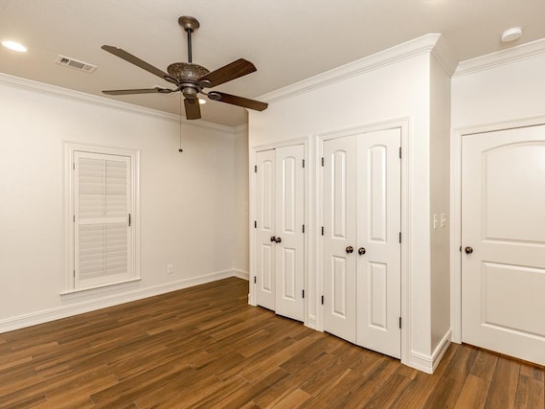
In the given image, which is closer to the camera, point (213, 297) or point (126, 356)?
point (126, 356)

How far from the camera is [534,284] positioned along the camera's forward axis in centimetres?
237

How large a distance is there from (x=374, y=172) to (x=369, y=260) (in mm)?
821

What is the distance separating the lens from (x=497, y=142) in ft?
8.30

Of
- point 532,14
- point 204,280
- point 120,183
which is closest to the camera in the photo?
point 532,14

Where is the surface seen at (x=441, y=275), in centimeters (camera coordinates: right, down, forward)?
(155, 65, 255)

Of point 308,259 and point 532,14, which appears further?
point 308,259

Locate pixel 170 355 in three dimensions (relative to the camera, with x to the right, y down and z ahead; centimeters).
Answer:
(-92, 139, 266)

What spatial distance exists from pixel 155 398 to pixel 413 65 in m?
3.28

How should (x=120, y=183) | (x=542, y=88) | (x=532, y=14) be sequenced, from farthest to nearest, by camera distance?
(x=120, y=183), (x=542, y=88), (x=532, y=14)

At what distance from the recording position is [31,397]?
215 cm

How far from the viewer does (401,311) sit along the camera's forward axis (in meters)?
2.45

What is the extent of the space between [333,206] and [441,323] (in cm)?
145

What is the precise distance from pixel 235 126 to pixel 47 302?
12.1ft

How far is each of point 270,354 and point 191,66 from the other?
248cm

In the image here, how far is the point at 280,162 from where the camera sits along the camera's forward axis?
3.47m

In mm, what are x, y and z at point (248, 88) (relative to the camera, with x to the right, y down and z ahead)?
(-275, -1362, 3367)

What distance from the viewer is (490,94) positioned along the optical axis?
2.54 meters

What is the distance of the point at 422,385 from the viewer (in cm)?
213

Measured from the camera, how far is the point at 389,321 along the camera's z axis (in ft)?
8.29

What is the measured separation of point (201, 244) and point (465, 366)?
3.88 meters

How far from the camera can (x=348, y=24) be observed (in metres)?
2.12
